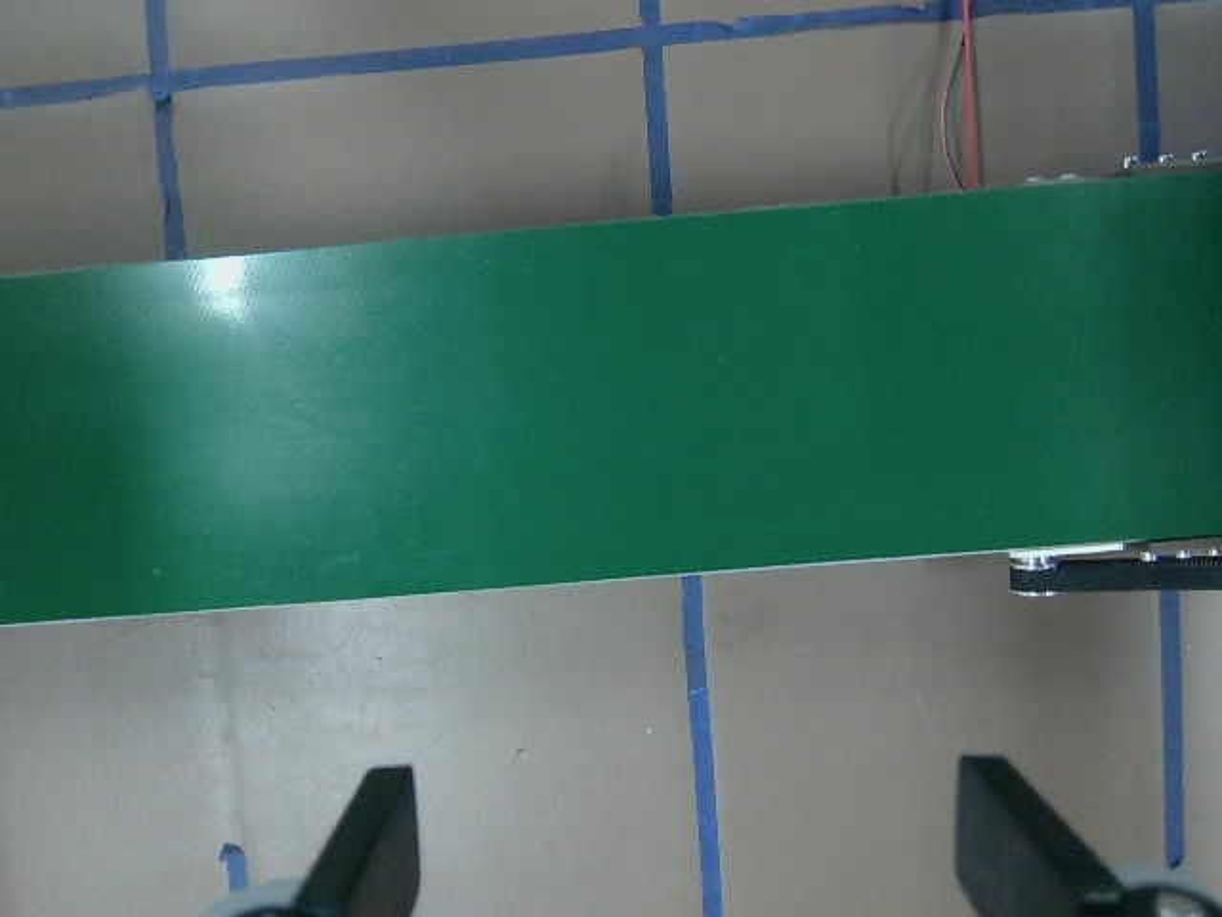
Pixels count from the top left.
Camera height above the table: 44.1 cm
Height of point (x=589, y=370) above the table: 7.1 cm
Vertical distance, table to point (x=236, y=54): 0.0 cm
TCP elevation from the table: 28.5 cm
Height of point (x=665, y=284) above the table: 7.2 cm
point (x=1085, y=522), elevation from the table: 7.3 cm
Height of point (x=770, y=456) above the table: 7.3 cm
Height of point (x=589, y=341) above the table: 7.1 cm
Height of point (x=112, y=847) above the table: 0.0 cm
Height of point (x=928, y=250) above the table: 7.3 cm
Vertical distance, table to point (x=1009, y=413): 7.2 cm
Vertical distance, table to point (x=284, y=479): 7.2 cm
